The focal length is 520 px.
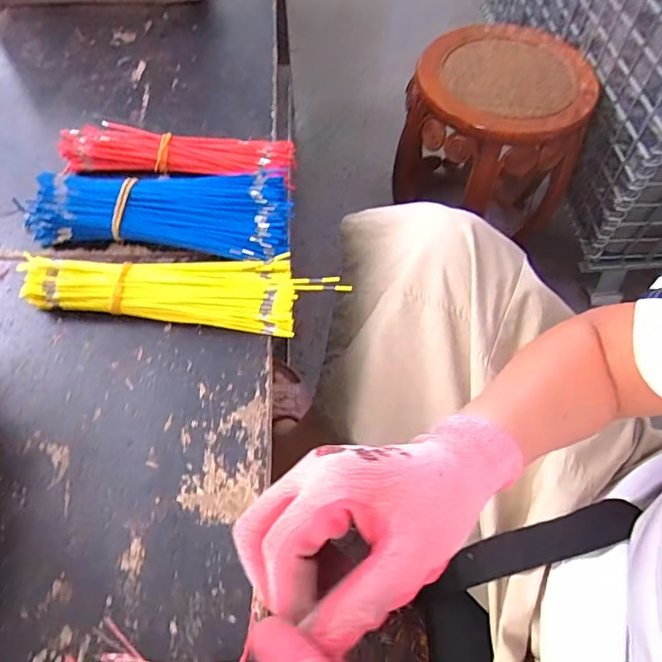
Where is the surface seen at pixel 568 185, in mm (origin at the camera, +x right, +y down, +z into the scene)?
(484, -298, 1063)

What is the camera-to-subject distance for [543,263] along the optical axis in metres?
1.144

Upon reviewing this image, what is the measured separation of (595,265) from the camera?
1045mm

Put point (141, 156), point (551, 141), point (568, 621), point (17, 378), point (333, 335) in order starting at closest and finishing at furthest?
1. point (568, 621)
2. point (17, 378)
3. point (141, 156)
4. point (333, 335)
5. point (551, 141)

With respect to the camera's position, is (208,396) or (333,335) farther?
(333,335)

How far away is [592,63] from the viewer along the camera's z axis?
95.9 cm

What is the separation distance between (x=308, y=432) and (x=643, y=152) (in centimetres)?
69.9

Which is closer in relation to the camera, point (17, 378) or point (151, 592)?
point (151, 592)

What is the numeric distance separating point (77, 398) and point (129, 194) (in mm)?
196

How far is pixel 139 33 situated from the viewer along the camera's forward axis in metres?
0.680

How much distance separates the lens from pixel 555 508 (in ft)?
1.410

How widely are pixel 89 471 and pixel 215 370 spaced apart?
123mm

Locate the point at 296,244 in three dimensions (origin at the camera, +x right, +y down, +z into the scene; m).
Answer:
(-0.082, -0.204, 1.234)

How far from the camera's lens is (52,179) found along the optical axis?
499mm

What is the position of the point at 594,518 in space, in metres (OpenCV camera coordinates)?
(0.203, 0.145, 0.402)

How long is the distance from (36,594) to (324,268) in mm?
964

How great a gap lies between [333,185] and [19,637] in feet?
3.561

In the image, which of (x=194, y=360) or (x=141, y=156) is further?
(x=141, y=156)

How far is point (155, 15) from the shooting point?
0.700 metres

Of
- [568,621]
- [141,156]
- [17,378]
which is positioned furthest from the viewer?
[141,156]

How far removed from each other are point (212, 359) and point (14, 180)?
31.4 cm

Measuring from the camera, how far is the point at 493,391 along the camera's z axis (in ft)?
1.132

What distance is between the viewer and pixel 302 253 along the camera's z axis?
123.9 cm
